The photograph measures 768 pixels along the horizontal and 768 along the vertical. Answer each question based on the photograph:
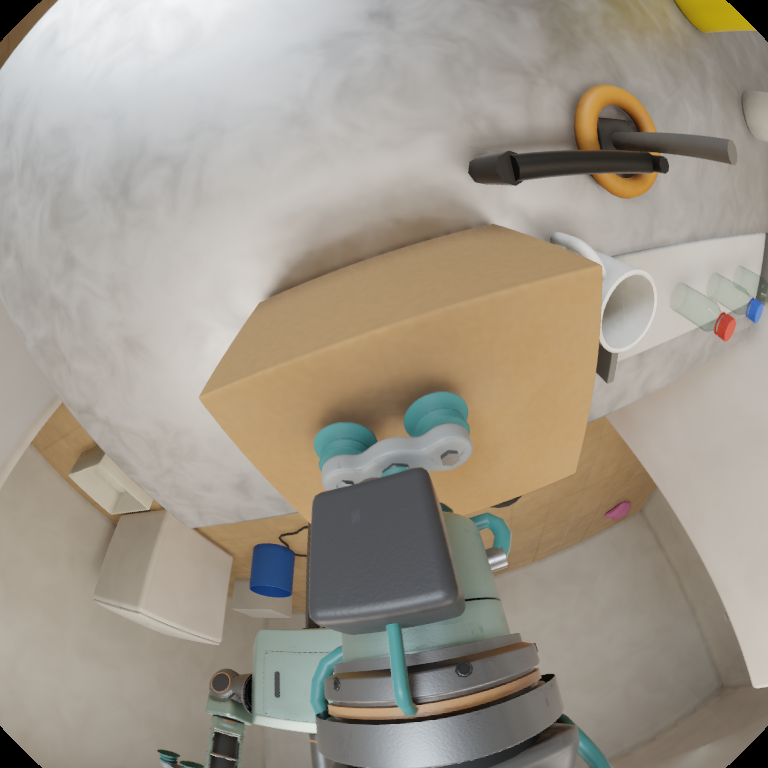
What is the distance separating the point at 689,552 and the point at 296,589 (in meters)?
4.573

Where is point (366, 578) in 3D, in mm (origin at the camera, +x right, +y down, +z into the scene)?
(-4, 39, 54)

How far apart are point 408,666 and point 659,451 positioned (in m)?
1.259

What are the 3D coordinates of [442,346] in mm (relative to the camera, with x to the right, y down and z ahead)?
(27, -17, 140)

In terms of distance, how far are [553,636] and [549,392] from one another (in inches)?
158.94

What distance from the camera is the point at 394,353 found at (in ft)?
0.458

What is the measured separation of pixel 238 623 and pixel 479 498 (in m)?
4.535

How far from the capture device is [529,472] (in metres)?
0.209

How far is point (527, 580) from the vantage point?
3007 mm

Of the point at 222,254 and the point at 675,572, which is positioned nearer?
the point at 222,254

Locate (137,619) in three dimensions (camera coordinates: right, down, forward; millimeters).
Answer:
(-1768, 1689, 1246)

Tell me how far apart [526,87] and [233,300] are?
0.327 metres

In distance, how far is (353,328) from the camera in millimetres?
141

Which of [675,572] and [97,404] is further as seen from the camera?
[675,572]

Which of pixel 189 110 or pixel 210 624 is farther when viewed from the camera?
pixel 210 624

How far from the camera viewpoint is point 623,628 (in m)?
1.984

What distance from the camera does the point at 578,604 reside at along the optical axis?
249.3cm

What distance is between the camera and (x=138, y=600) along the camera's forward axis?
115.2 centimetres

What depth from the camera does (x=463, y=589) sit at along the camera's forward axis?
0.068 m

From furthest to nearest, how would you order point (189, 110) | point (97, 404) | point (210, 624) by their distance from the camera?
point (210, 624)
point (97, 404)
point (189, 110)

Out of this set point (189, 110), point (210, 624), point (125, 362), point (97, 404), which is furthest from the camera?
point (210, 624)

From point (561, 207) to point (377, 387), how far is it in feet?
0.818

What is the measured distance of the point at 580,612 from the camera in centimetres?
240.5
